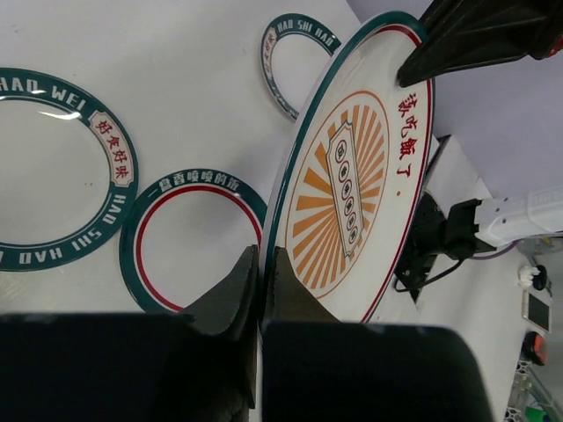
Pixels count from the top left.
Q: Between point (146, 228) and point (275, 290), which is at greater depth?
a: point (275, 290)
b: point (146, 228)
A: b: point (146, 228)
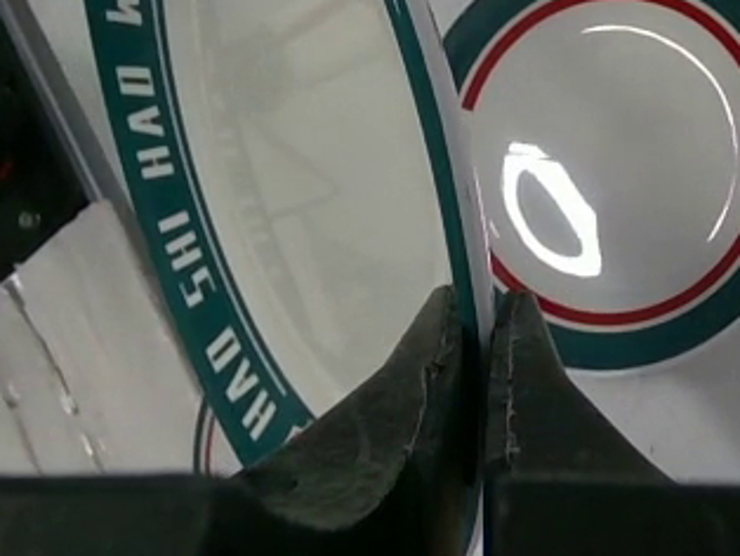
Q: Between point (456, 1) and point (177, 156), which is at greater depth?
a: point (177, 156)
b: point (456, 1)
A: b: point (456, 1)
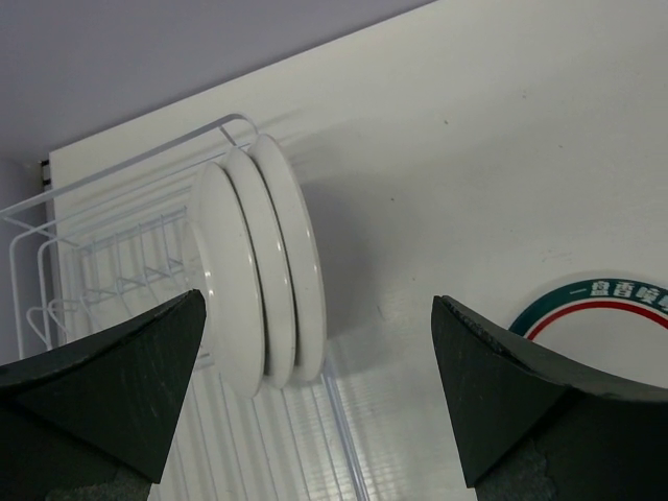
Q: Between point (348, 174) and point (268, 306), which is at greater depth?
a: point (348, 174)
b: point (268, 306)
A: a: point (348, 174)
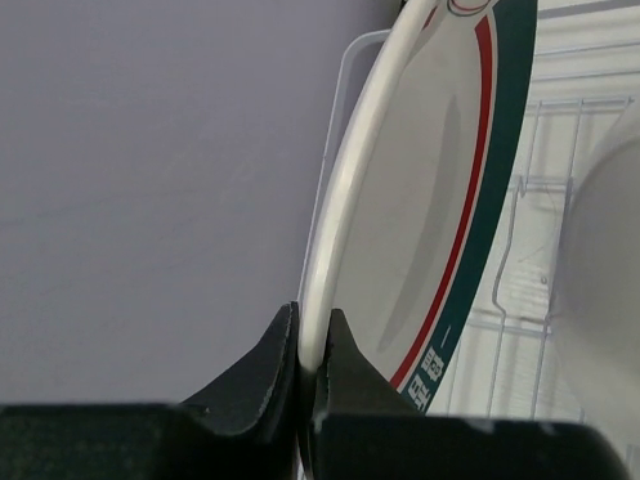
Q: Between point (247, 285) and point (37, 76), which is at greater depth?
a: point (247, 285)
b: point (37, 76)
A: a: point (247, 285)
